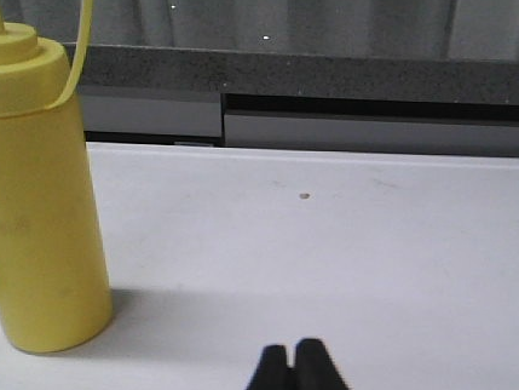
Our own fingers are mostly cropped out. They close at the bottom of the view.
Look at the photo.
> How far does the bottle at (1, 80) sit to either side of the jaws? Use m. Round it.
The left/right gap between the gripper fingers and the bottle at (1, 80) measures 0.13 meters to the left.
> In the wrist cam, what up/down offset separates the end effector's pointing axis from the bottle at (1, 80)? Use m. Round it.
The vertical component of the bottle at (1, 80)'s offset from the gripper axis, in the wrist image, is 0.04 meters up.
> By how much should the gripper move forward to bring its tips level with the bottle at (1, 80)? Use m. Round it.
Depth-wise, along the approach, the bottle at (1, 80) lies in front of the fingers by 0.16 meters.
